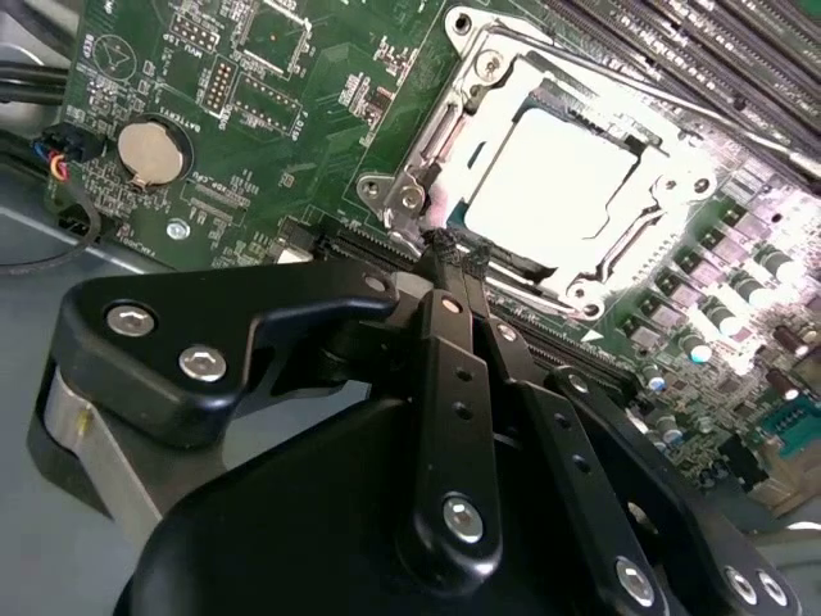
Operator: Tell me how far it is between the coin battery at pixel (154, 148) and the cpu cover at pixel (422, 143). Use millimetres.
Robot: ~83 millimeters.
Operator: Judging by the image, how wide do you think the coin battery at pixel (154, 148) is (millimetres)?
Robot: ~23 millimeters.
Operator: Tell me the distance from the viewpoint to the coin battery at pixel (154, 148). Use millimetres.
Robot: ~157 millimeters.
